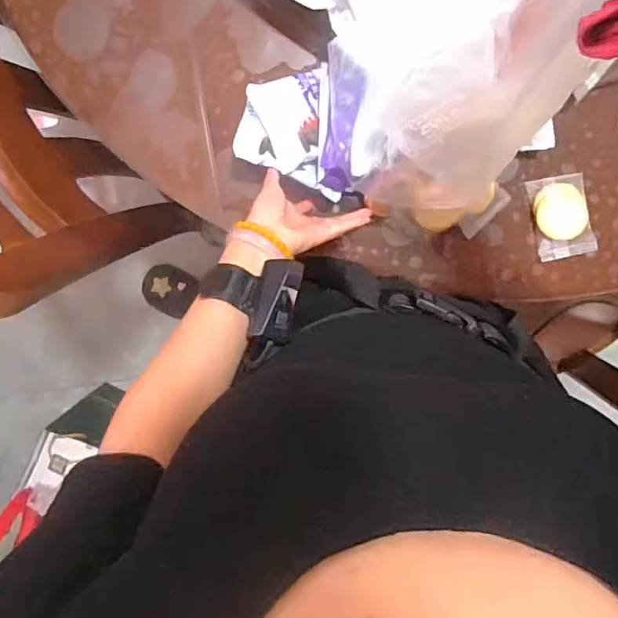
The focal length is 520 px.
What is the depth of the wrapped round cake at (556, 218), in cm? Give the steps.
Edges: (554, 176), (569, 258)
Actual span ≈ 10.1 cm
Span in the image = sqrt((569 - 554)^2 + (258 - 176)^2) = 83 px
Distance = focal length * actual span / span in the image = 520 * 10.1 / 83 = 63.3 cm
